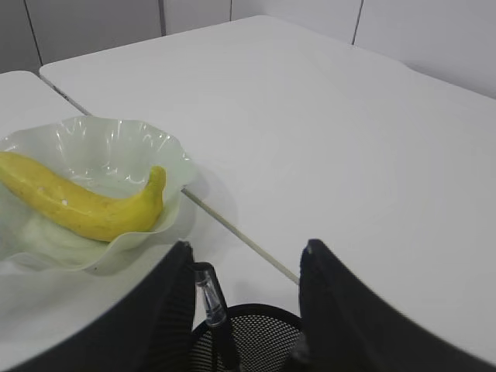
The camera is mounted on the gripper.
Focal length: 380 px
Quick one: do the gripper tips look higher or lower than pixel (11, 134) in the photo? lower
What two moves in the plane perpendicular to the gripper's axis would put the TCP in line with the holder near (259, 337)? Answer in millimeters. right by 8 and down by 105
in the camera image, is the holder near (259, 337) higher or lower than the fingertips lower
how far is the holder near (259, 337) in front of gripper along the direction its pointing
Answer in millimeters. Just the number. 61
